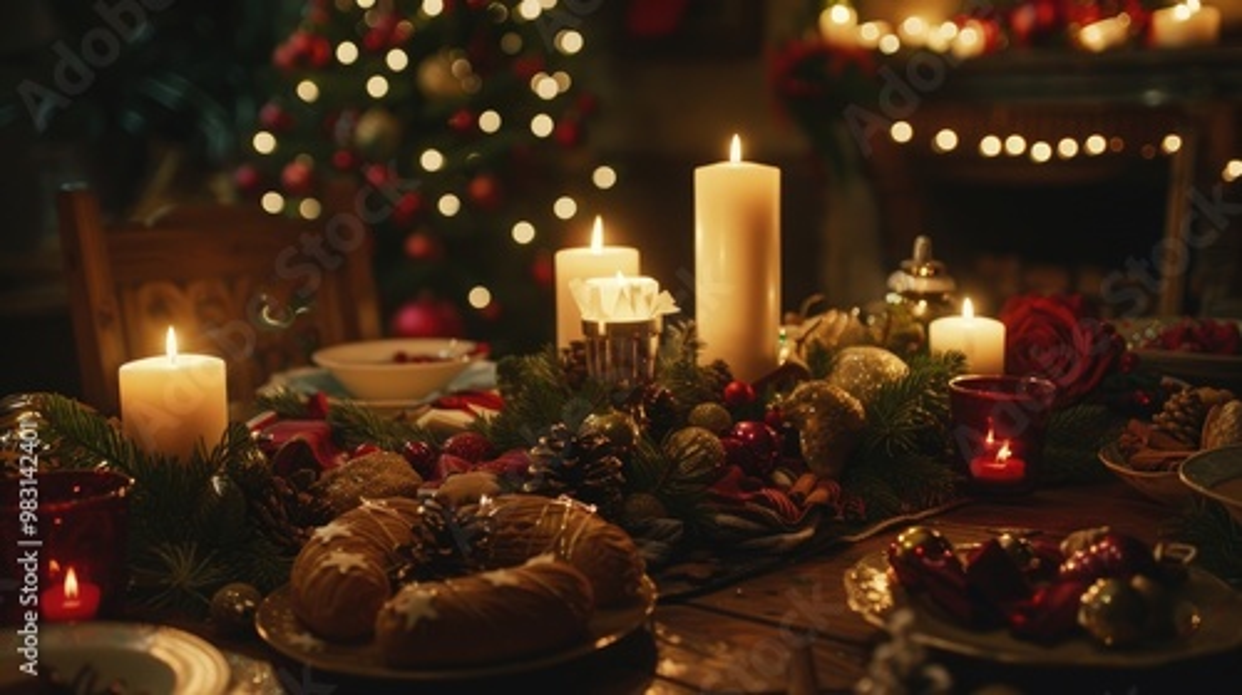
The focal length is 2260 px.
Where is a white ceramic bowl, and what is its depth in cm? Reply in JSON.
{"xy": [398, 366], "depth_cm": 207.0}
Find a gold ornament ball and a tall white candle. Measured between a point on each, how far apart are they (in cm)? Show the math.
Gold ornament ball: at (825, 425), depth ≈ 174.4 cm
Tall white candle: at (738, 264), depth ≈ 191.3 cm
Difference across the image ≈ 14.3 cm
Depth difference = 191.3 - 174.4 = 16.9 cm
Straight-line distance = √(difference across the image² + depth difference²) = √(14.3² + 16.9²) = 22.1 cm
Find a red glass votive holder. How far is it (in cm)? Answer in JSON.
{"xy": [999, 430], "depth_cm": 177.2}
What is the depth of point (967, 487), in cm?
179.6
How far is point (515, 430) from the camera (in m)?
1.798
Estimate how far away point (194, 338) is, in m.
2.475
